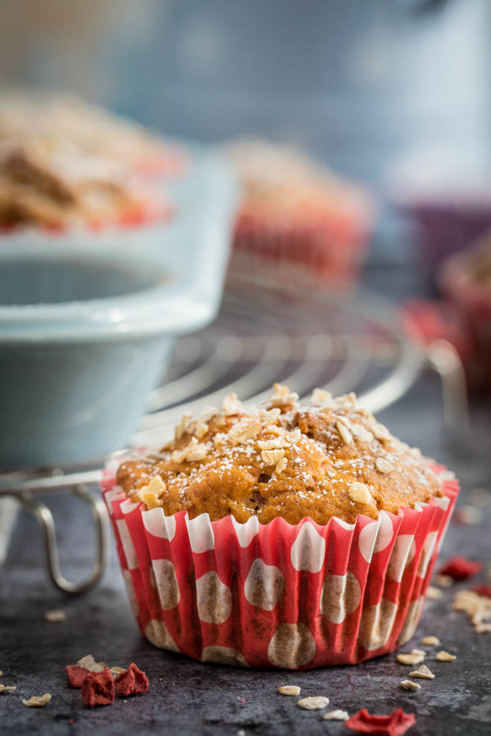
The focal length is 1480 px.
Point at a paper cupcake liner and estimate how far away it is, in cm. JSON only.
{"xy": [277, 582], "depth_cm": 26.9}
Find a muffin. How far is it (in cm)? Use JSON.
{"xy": [278, 532], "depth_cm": 26.5}
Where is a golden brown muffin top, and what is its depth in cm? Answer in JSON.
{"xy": [282, 464], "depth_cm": 27.2}
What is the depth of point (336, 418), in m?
0.285
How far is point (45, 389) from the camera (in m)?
0.311
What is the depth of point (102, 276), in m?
0.363
